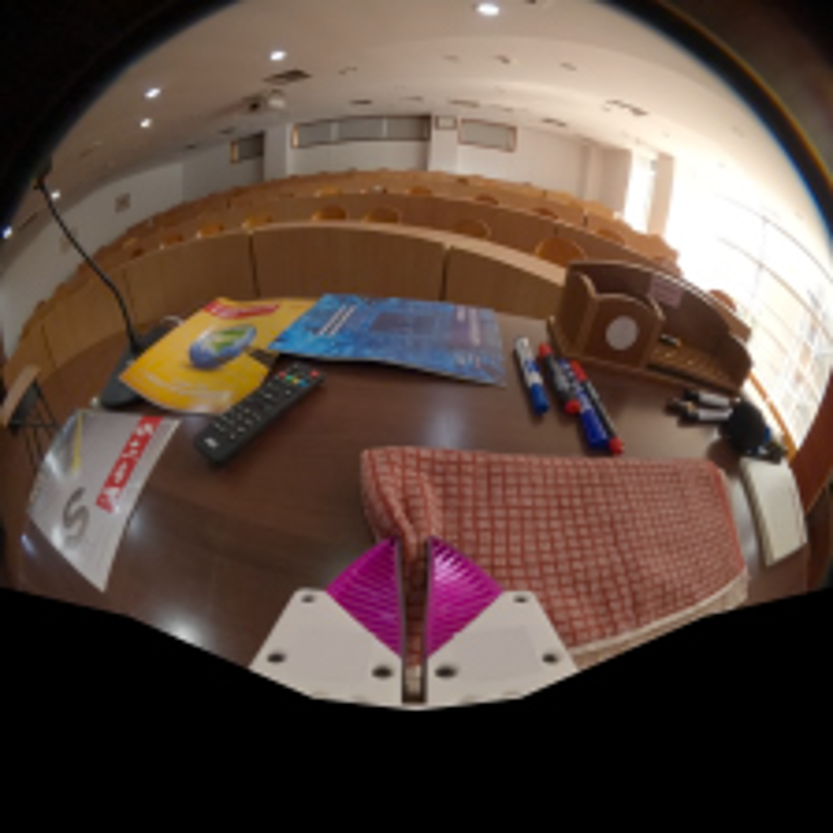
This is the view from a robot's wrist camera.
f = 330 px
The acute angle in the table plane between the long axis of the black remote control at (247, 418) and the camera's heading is 23°.
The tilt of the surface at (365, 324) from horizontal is 2°.
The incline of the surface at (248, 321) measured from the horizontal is 3°.
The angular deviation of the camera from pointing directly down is 47°.
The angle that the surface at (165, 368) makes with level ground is 27°.
